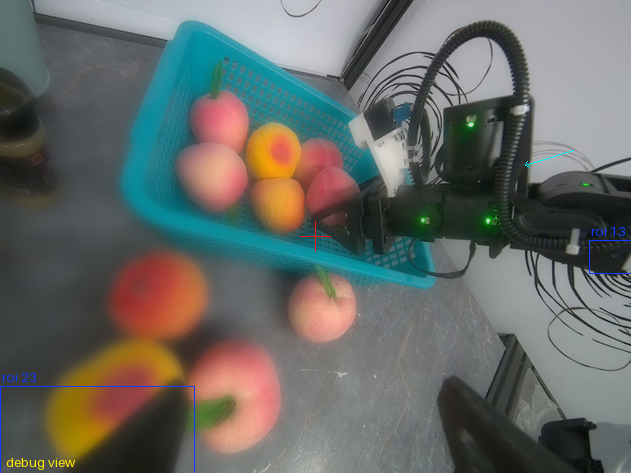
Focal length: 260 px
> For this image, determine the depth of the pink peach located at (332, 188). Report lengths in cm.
33.4 centimetres
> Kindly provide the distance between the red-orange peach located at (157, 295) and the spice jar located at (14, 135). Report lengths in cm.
13.8 centimetres
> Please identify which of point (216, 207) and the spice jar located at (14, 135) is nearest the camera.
the spice jar located at (14, 135)
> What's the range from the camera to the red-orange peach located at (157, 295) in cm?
20.1 centimetres
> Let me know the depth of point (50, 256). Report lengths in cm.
22.8 centimetres
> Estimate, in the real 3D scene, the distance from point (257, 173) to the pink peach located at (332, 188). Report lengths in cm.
10.2 centimetres
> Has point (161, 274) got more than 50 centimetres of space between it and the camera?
no
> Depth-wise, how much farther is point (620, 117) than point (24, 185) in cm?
22.2 centimetres
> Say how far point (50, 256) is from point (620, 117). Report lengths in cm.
77.9 centimetres
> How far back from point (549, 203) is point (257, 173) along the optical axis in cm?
13.2 centimetres
